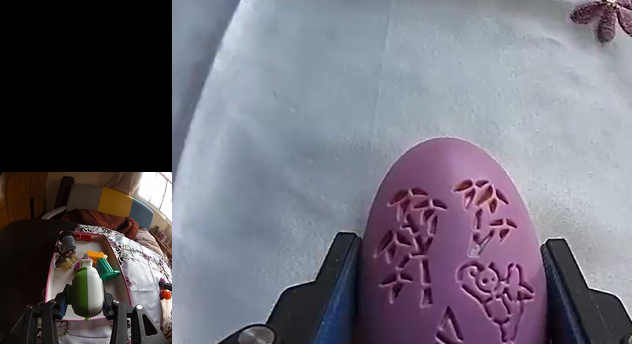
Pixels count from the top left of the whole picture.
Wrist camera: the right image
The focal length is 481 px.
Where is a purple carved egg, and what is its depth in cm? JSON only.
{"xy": [452, 303], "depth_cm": 9.0}
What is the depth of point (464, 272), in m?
0.09
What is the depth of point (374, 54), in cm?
14.7
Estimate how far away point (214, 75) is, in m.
0.14
